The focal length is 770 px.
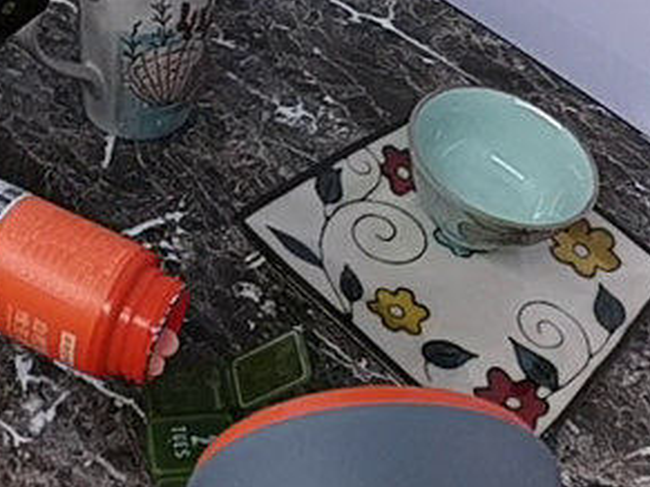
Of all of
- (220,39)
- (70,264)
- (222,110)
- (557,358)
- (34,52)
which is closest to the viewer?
(70,264)

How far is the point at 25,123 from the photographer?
466 mm

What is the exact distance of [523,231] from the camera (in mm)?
403

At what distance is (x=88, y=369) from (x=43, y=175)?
217 mm

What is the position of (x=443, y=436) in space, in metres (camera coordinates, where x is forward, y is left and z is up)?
(0.084, -0.013, -0.022)

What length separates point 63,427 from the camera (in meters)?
0.344

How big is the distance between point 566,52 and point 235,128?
0.333 metres

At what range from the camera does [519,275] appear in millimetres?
459

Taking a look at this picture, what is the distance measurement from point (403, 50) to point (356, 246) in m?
0.236

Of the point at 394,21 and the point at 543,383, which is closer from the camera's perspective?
the point at 543,383

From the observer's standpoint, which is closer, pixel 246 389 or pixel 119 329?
pixel 119 329

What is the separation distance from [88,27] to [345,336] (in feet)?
0.745

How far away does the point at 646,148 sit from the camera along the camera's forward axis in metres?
0.601

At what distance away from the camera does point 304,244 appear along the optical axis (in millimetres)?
436

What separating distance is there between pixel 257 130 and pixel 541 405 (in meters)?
0.259

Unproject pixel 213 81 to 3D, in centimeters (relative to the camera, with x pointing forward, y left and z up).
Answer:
(53.6, 8.1, 11.5)

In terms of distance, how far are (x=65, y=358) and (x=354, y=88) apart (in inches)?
14.28

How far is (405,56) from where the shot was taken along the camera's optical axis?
1.998ft

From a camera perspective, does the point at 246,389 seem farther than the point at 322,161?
No

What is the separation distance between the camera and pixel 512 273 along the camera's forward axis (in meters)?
0.459

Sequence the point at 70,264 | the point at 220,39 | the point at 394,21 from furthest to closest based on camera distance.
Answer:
the point at 394,21
the point at 220,39
the point at 70,264

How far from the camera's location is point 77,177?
447 millimetres

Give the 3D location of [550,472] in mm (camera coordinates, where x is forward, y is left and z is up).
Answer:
(89, -27, -29)
